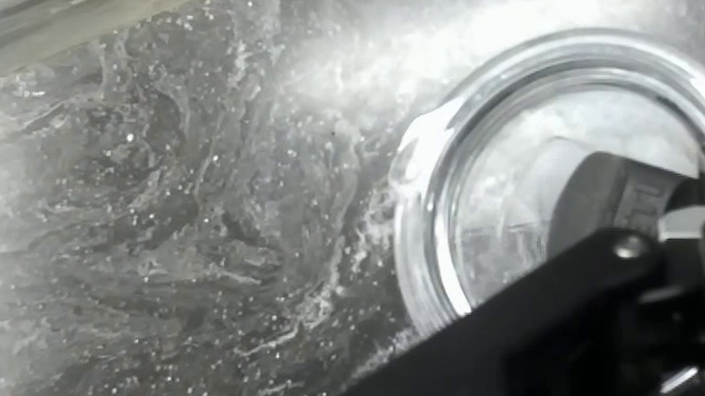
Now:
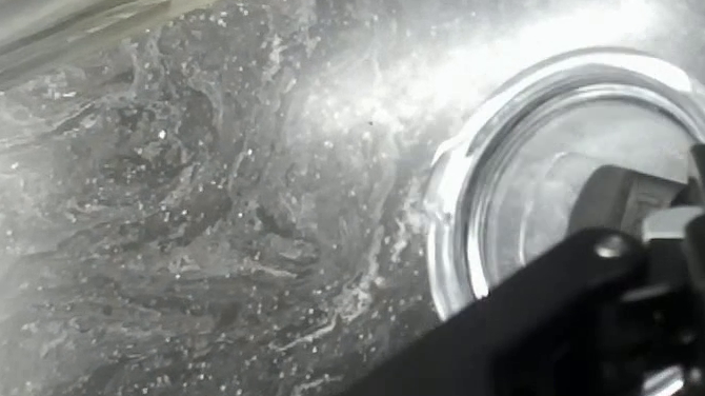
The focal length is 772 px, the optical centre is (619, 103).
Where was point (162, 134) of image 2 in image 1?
[130, 137]
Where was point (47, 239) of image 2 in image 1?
[19, 238]
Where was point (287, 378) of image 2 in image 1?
[251, 383]
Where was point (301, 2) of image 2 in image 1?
[266, 9]
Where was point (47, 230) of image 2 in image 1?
[19, 229]
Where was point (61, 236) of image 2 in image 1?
[33, 236]
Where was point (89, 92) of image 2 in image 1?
[59, 91]
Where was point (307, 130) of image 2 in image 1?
[272, 137]
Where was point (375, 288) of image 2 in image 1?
[335, 297]
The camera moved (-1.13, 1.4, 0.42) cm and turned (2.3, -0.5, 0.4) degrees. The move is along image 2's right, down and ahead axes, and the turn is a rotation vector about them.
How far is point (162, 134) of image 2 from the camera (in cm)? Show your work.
In image 1: (130, 137)
Lens distortion: small
Without the rotation = (130, 137) rotated by (-2.3, 0.5, -0.4) degrees = (138, 171)
Disparity in y = 171 − 134 = 37 px
Pixels from centre = 171 − 103 = 68 px
Depth = (focal length × move down − pixels from centre × move ahead) / disparity = (772 × 1.4 − 68 × 0.42) / 37 = (1080.8 − 28.56) / 37 = 1052.24 / 37 = 28.4 cm
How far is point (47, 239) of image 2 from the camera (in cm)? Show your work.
In image 1: (19, 238)
Lens distortion: small
Without the rotation = (19, 238) rotated by (-2.3, 0.5, -0.4) degrees = (26, 273)
Disparity in y = 273 − 239 = 34 px
Pixels from centre = 273 − 103 = 170 px
Depth = (focal length × move down − pixels from centre × move ahead) / disparity = (772 × 1.4 − 170 × 0.42) / 34 = (1080.8 − 71.4) / 34 = 1009.4 / 34 = 29.7 cm
